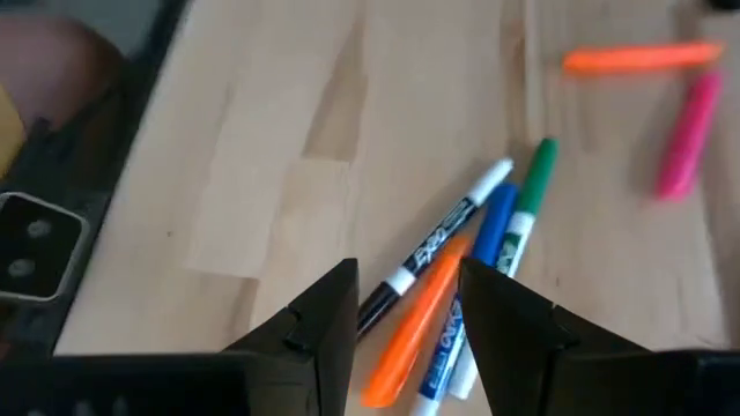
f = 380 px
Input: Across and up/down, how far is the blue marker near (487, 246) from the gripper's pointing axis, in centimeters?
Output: Move the gripper 4.2 centimeters to the right and 2.4 centimeters down.
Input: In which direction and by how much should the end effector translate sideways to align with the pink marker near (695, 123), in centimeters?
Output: Roughly 16.0 centimeters to the right.
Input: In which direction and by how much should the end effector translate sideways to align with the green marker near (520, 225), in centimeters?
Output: Roughly 5.9 centimeters to the right.
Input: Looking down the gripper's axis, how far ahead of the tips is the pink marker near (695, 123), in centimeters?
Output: Approx. 10.6 centimeters.
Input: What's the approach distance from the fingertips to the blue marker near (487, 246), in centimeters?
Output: 6.5 centimeters or so.
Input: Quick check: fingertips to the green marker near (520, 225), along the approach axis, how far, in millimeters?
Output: I'd say 71 millimeters.
